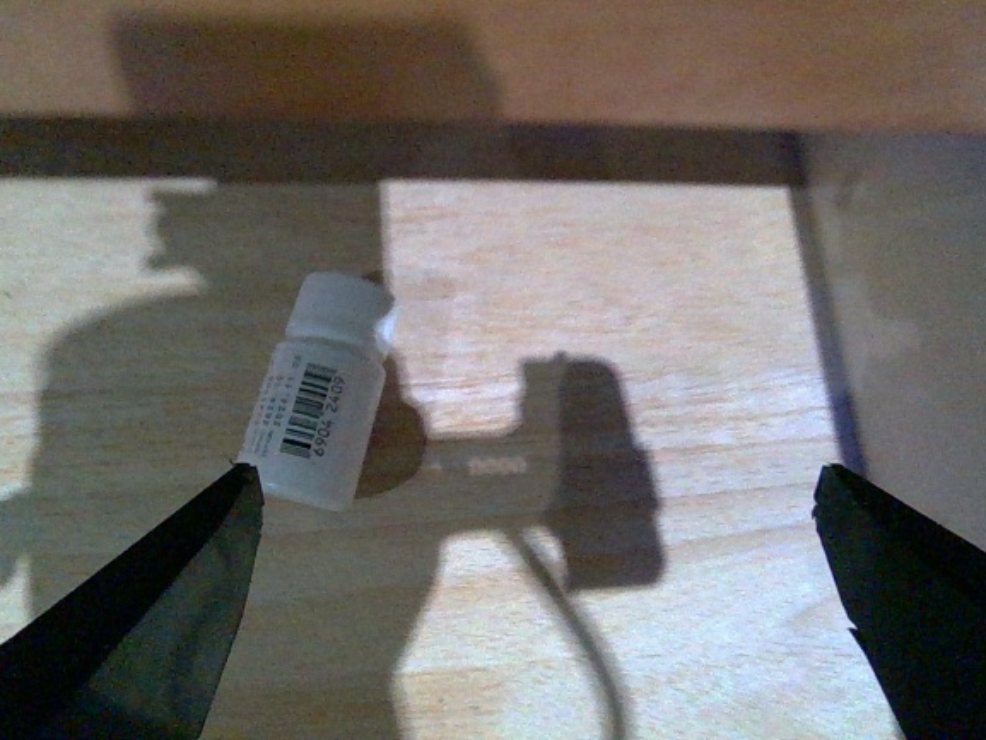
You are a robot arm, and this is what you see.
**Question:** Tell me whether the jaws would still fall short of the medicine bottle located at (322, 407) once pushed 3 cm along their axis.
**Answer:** yes

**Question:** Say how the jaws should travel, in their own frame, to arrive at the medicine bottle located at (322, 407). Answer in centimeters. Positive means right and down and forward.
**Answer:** (-4.4, 2.3, 5.3)

